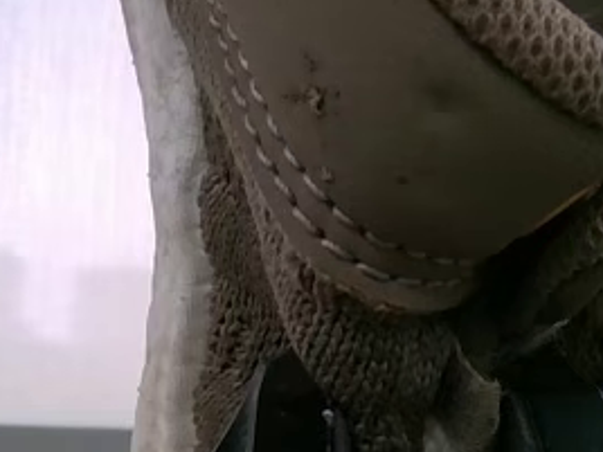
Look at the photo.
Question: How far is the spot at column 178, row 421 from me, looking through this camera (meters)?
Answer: 0.102 meters

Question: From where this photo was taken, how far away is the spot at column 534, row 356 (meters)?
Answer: 0.082 meters

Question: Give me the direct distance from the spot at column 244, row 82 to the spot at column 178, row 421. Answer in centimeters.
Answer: 4.9 centimeters

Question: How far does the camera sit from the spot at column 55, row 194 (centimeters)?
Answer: 85.6 centimeters

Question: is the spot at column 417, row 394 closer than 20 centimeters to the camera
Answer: yes

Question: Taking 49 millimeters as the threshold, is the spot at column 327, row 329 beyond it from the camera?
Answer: yes

